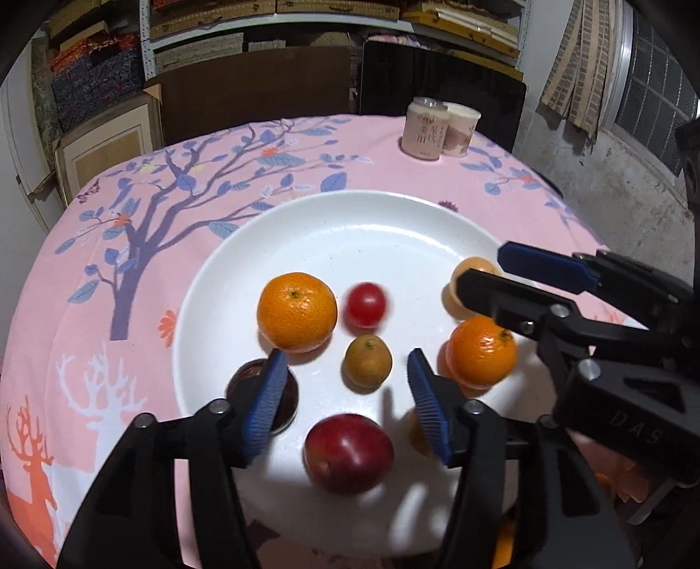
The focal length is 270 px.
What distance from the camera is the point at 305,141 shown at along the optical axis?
1.204 ft

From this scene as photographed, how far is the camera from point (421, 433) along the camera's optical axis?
0.116 m

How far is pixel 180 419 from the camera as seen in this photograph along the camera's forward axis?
72 mm

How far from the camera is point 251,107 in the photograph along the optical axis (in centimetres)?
89.8

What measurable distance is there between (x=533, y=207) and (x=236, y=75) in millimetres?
1142

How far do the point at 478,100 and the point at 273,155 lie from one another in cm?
130.7

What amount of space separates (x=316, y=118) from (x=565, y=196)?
1.456m

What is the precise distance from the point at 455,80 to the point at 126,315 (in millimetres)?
1467

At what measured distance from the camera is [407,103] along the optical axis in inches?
38.76

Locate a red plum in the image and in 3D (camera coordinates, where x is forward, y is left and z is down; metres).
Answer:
[348, 453], at (0.095, -0.001, 0.067)

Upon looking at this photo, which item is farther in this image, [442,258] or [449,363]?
[442,258]

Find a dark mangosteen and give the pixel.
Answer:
(280,407)

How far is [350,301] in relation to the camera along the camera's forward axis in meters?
0.165

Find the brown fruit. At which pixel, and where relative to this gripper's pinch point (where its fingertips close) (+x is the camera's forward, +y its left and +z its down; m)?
(367, 361), offset (0.004, -0.011, 0.003)

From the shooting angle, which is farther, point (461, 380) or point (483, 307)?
point (461, 380)

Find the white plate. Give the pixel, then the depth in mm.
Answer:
[350,199], 224 mm

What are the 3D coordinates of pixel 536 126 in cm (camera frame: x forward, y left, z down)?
(107.5, -112.8, -96.2)

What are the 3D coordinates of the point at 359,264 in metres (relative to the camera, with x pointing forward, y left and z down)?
(0.212, -0.011, -0.019)

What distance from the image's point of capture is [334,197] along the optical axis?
22.1 cm

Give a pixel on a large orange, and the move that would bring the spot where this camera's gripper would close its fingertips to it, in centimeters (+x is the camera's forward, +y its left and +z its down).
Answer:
(297, 312), offset (0.8, 2.5, -2.2)

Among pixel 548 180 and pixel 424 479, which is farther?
pixel 548 180

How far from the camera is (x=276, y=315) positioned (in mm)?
137
